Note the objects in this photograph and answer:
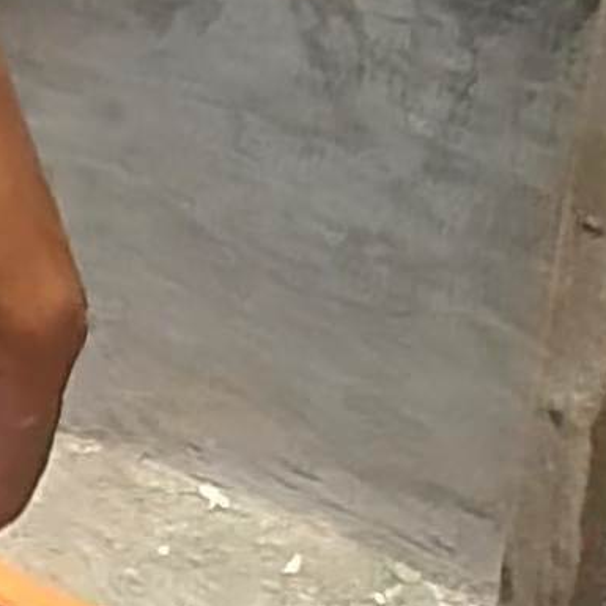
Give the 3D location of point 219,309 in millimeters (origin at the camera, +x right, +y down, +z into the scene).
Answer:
(-42, 3, 629)

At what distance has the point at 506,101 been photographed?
51.2cm

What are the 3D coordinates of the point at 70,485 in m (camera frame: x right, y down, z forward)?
(-0.130, 0.102, 0.699)

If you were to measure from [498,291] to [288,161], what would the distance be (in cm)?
11.0

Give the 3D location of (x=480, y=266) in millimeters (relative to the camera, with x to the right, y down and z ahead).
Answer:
(77, -16, 547)

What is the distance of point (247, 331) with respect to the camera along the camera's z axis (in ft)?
2.051

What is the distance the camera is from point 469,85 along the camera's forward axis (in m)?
0.513

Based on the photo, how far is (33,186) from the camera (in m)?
0.312

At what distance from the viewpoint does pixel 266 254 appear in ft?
1.965

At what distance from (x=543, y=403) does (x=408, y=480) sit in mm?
197

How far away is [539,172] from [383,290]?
9.8cm

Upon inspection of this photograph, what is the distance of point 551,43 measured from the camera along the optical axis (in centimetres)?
49.2

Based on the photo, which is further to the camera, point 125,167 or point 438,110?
point 125,167

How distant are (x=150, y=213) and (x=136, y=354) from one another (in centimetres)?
9.4

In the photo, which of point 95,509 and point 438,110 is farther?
point 95,509

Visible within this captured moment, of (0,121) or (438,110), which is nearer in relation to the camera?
(0,121)

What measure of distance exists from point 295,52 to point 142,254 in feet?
0.491

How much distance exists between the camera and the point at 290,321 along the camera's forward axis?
0.612m

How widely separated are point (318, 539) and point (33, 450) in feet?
1.212

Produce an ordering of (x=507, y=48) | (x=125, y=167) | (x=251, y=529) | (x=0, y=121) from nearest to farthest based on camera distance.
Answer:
(x=0, y=121) < (x=507, y=48) < (x=125, y=167) < (x=251, y=529)

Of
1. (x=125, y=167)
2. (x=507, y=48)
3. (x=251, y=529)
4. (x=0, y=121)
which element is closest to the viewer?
(x=0, y=121)

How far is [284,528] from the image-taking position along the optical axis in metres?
0.673

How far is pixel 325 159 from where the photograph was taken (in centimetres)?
55.8
